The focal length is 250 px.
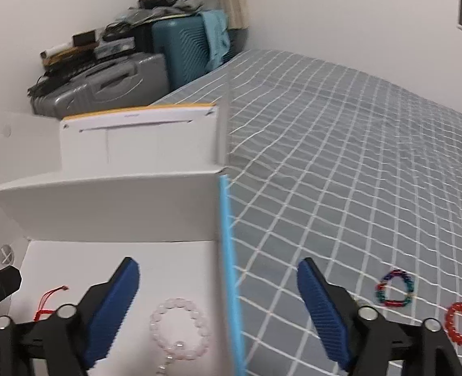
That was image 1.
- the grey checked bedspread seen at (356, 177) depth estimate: 47cm.
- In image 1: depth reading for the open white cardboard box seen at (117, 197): 27cm.
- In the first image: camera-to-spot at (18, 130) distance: 30cm.
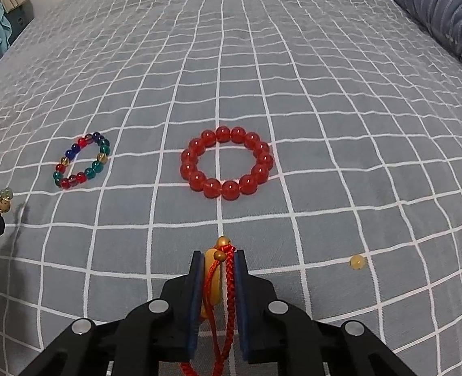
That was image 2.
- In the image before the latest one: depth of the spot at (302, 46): 97cm.
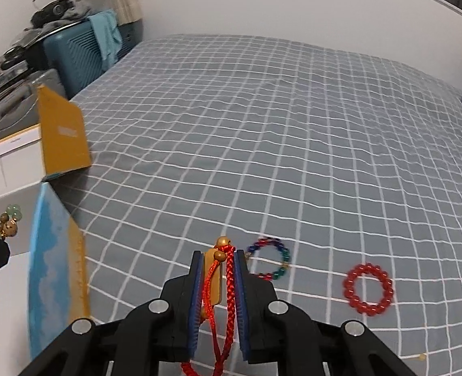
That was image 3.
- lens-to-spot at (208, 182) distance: 41cm.
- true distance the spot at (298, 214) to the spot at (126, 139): 38cm.
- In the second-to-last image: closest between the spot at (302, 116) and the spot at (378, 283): The spot at (378, 283).
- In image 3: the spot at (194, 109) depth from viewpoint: 59cm.
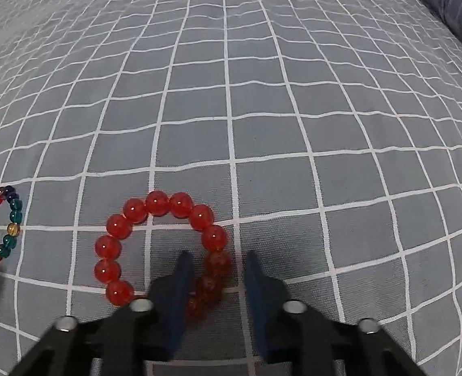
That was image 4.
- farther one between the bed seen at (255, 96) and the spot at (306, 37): The spot at (306, 37).
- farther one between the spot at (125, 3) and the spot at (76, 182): The spot at (125, 3).
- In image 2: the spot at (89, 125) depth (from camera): 24cm.
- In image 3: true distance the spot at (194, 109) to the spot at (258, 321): 58cm.
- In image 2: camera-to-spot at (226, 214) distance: 17cm.
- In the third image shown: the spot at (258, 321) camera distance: 7cm.
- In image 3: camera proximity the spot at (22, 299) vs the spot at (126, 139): The spot at (22, 299).
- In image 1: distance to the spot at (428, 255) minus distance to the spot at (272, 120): -33cm.
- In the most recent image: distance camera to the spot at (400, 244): 12cm.
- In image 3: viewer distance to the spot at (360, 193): 39cm.
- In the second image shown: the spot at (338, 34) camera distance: 38cm.
